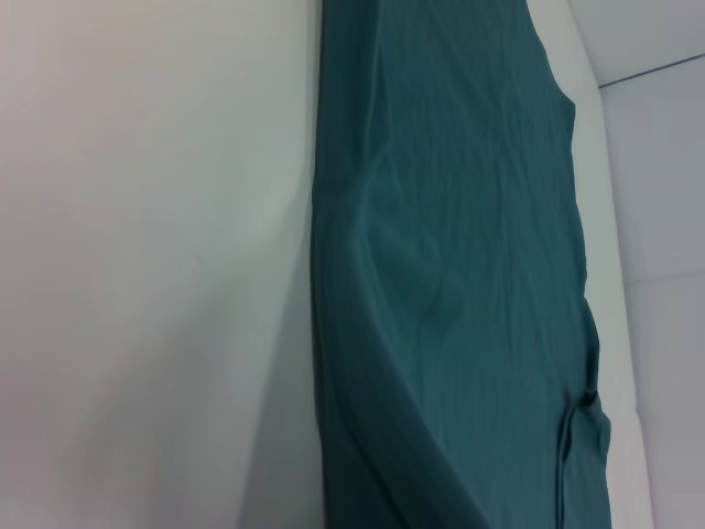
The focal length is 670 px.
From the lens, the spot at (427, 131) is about 15in away.
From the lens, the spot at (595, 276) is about 31in away.
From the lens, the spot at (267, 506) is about 8in away.
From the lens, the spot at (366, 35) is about 12in away.
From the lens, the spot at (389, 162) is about 12in away.
